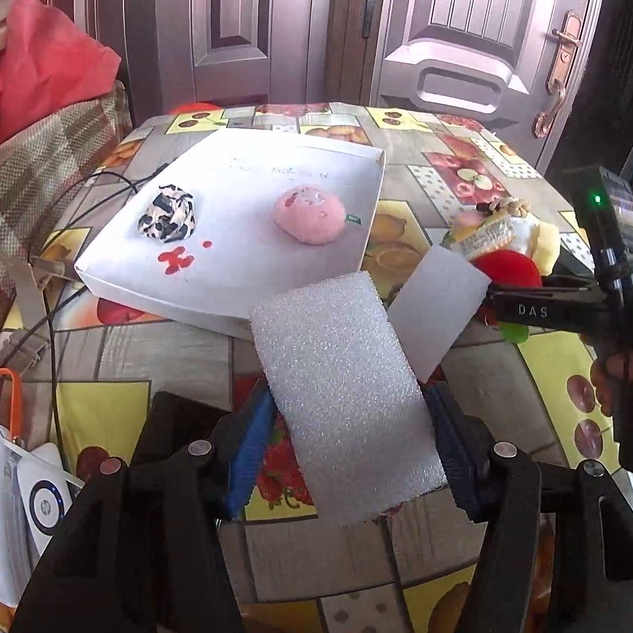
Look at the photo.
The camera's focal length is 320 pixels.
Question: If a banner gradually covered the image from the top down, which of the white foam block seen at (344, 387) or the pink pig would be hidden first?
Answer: the pink pig

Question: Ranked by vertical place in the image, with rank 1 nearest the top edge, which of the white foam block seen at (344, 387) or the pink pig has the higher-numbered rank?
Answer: the white foam block

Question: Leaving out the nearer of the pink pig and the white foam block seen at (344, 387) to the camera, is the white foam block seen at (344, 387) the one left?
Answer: no

